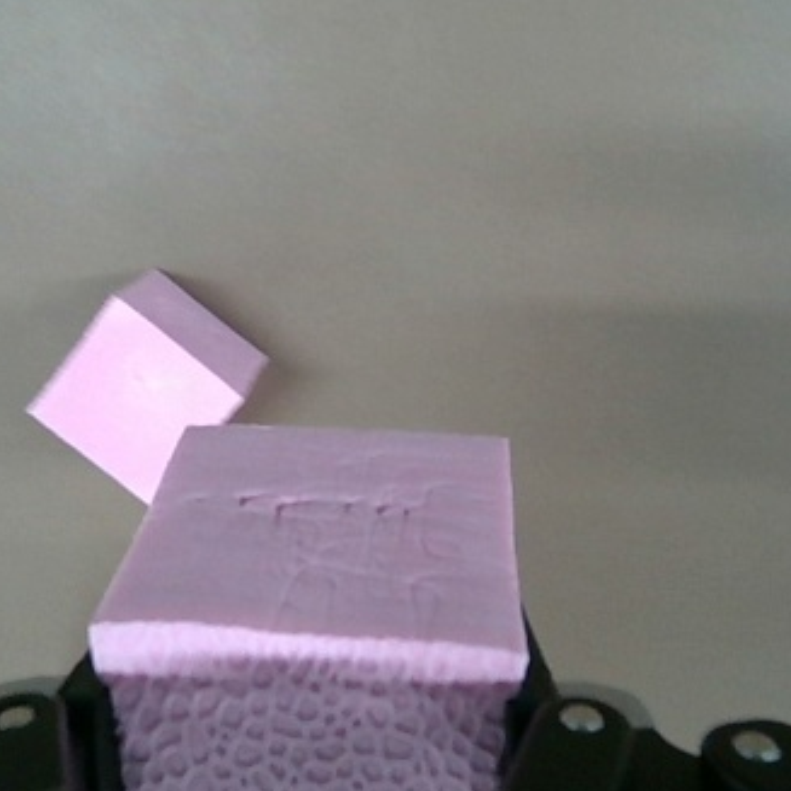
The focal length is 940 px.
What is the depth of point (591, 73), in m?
0.38
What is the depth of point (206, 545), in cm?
13.1
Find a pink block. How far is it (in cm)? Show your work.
Position in the image: (158, 368)
Endpoints: (90, 458), (206, 313)
Span in the image = √((206 - 90)² + (458 - 313)²) = 186 px
Actual span ≈ 7.6 cm
Depth = focal length · actual span / span in the image = 940 · 7.6 / 186 = 38.4 cm
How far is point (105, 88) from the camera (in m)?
0.39
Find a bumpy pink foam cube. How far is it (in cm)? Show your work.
Position in the image: (308, 630)
Endpoints: (93, 654), (526, 654)
Span in the image = 526 - 93 = 433 px
Actual span ≈ 5.4 cm
Depth = focal length · actual span / span in the image = 940 · 5.4 / 433 = 11.7 cm
